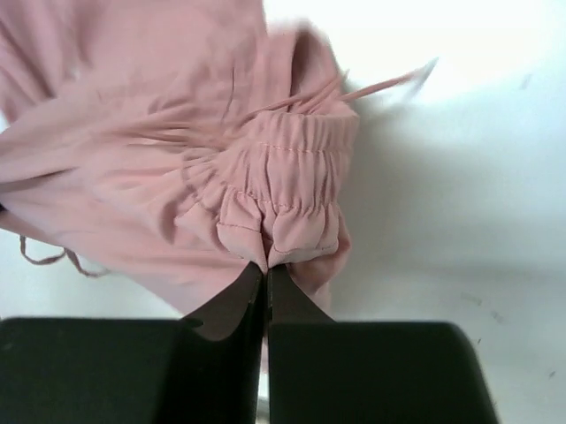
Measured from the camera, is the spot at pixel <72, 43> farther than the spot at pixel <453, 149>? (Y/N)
Y
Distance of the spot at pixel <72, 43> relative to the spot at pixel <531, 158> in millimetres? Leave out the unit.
385
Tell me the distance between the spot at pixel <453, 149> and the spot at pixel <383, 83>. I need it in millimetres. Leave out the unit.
71
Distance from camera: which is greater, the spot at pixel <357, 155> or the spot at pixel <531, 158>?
spot at pixel <357, 155>
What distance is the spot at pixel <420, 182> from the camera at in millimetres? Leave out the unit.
266
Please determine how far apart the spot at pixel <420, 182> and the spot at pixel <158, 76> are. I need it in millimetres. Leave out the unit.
223
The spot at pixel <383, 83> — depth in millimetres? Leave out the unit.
259
